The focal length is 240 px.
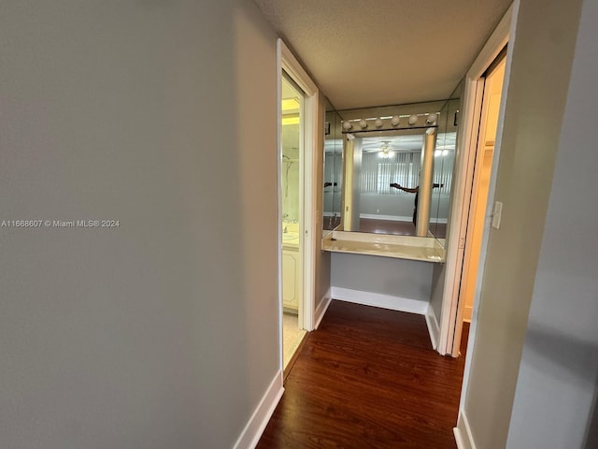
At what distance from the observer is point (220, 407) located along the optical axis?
1.10 meters

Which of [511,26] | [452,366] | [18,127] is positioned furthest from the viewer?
[452,366]

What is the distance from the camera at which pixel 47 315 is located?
1.69ft

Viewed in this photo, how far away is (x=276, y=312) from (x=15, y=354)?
4.20ft

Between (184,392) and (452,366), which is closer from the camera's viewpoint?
(184,392)

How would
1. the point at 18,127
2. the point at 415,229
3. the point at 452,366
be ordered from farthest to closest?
the point at 415,229 > the point at 452,366 > the point at 18,127

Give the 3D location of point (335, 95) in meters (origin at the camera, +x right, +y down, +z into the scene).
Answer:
(0.36, -1.26, 2.37)

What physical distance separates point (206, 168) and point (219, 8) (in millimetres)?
633

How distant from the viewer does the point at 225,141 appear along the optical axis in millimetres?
1031

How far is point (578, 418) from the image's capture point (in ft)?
2.78

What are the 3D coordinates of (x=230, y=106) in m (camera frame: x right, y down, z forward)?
(-0.30, -0.51, 1.04)

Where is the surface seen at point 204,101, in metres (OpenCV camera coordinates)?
(-0.35, -0.46, 0.90)

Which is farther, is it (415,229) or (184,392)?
(415,229)

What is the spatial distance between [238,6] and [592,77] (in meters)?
1.29

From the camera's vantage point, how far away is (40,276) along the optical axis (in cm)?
50

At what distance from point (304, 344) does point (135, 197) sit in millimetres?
2005

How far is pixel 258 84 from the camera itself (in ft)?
4.11

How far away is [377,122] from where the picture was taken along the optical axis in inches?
106

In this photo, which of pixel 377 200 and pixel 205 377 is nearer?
pixel 205 377

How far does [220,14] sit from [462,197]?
6.25 feet

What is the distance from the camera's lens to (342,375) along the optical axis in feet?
6.12

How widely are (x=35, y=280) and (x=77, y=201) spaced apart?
0.58ft

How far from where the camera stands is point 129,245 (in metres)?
0.67
